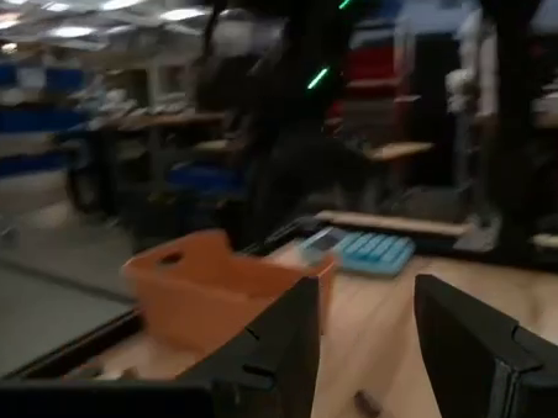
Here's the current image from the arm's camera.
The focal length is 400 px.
<question>In the image from the wrist camera, what shift lines the gripper up on the orange bin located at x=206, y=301? [centimetres]</question>
<answer>Left: 11.5 centimetres, down: 12.6 centimetres.</answer>
<question>After going 11 centimetres forward, am I still short of the orange bin?</question>
<answer>Yes.</answer>
